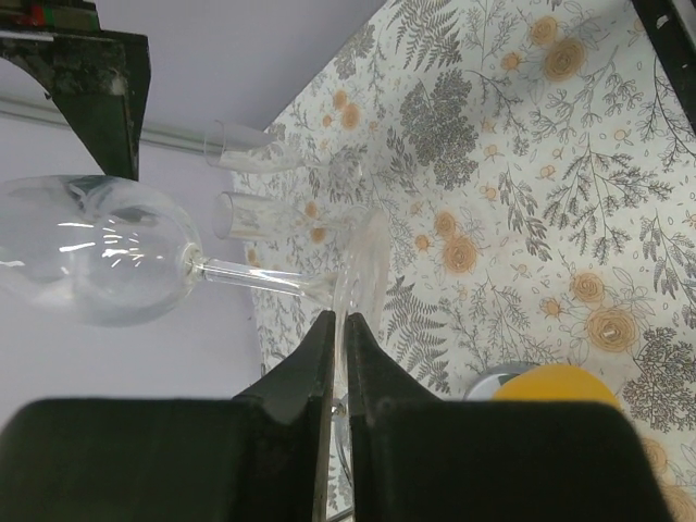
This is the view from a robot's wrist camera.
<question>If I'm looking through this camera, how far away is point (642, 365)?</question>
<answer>0.358 m.</answer>
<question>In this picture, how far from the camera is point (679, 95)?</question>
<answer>0.344 m.</answer>
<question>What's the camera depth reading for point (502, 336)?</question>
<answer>0.451 m.</answer>
